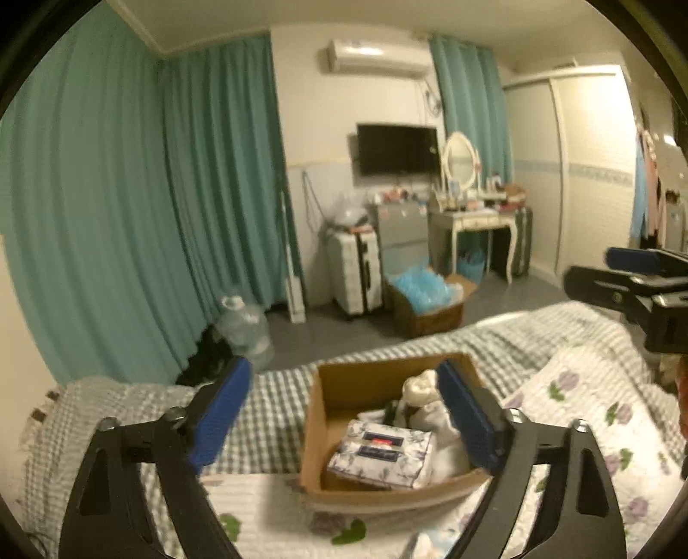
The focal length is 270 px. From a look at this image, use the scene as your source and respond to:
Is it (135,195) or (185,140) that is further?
(185,140)

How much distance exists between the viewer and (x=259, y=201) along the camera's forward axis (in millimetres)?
1867

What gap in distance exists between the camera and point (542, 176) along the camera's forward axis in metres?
1.76

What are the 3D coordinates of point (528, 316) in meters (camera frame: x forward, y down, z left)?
(0.561, 0.070, -0.481)

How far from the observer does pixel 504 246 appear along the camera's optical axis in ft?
6.76

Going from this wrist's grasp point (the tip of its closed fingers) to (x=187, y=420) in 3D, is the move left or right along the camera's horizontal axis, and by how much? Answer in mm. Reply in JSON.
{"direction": "left", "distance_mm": 54}

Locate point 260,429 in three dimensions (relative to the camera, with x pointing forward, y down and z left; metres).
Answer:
(0.369, 0.224, 0.130)

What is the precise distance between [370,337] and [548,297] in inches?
62.44

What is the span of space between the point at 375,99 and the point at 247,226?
4.670ft

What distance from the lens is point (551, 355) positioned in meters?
0.39

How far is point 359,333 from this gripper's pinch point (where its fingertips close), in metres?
1.67

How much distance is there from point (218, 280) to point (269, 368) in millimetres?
893

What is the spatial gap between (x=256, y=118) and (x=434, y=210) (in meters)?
1.55

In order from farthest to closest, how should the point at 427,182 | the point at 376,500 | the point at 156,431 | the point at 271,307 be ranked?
the point at 271,307
the point at 427,182
the point at 376,500
the point at 156,431

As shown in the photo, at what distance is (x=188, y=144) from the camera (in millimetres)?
1530

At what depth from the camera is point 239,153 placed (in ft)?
5.47

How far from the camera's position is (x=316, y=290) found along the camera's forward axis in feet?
7.08

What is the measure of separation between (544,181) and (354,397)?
2589mm

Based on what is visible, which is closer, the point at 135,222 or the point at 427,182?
the point at 135,222

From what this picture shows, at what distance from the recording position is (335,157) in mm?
1820

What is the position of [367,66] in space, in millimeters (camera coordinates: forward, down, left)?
(1487, -1705, -196)

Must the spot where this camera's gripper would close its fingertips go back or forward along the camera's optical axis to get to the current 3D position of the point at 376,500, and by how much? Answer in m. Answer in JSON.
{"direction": "forward", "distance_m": 0.064}

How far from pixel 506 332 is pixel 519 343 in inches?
2.06

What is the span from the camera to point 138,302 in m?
1.05

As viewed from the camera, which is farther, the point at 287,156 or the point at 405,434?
the point at 287,156

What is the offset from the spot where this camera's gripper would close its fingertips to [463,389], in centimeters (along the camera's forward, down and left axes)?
(-3.4, 0.7, -5.1)

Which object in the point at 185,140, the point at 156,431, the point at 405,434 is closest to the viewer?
the point at 156,431
